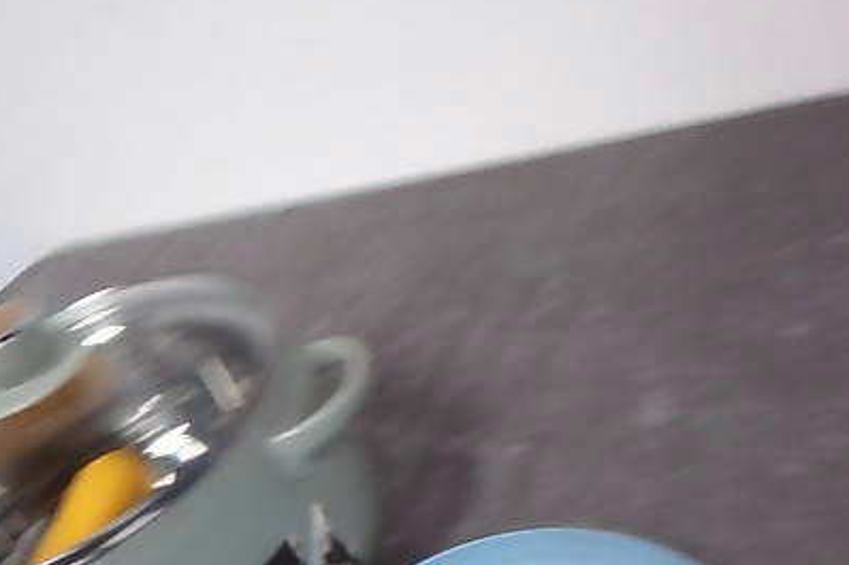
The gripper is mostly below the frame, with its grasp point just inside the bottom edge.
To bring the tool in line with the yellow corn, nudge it left.
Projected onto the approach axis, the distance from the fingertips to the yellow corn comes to 12.8 inches.
